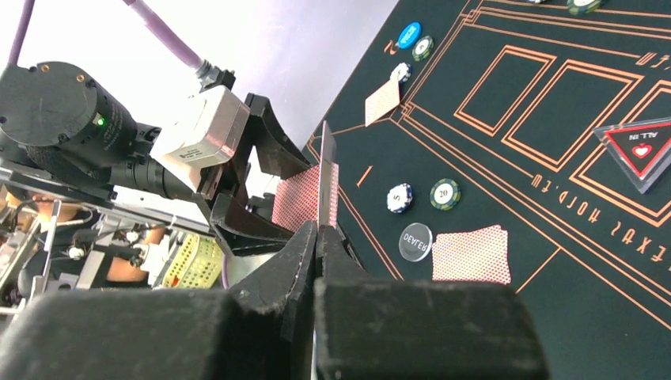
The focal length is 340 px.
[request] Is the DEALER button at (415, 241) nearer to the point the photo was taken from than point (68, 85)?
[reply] No.
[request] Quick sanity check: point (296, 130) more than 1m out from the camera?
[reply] No.
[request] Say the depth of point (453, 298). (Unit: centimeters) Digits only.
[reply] 3.3
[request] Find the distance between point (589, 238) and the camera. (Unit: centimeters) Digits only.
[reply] 29.3
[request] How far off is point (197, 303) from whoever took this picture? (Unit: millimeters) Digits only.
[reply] 33
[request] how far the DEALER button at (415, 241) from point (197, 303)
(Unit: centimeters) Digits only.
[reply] 42.9
